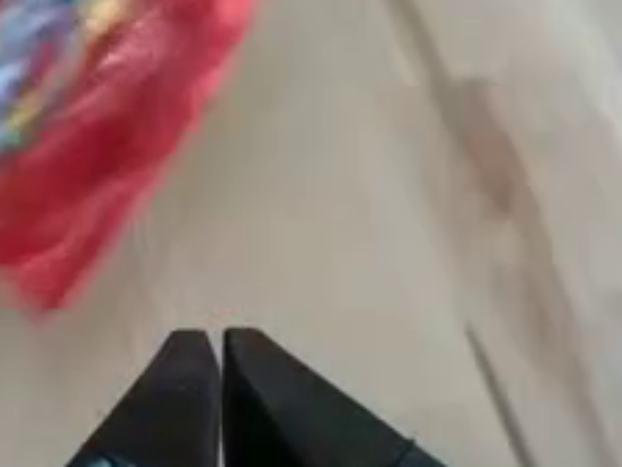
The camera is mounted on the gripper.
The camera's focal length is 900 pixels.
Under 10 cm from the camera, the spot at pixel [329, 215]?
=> No
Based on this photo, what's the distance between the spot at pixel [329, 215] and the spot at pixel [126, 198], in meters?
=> About 0.048 m
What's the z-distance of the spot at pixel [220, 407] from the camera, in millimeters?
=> About 87 mm
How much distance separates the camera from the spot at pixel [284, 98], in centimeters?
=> About 18.4 cm
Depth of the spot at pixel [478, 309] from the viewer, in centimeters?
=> About 17.0 cm
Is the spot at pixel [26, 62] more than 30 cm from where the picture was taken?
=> No
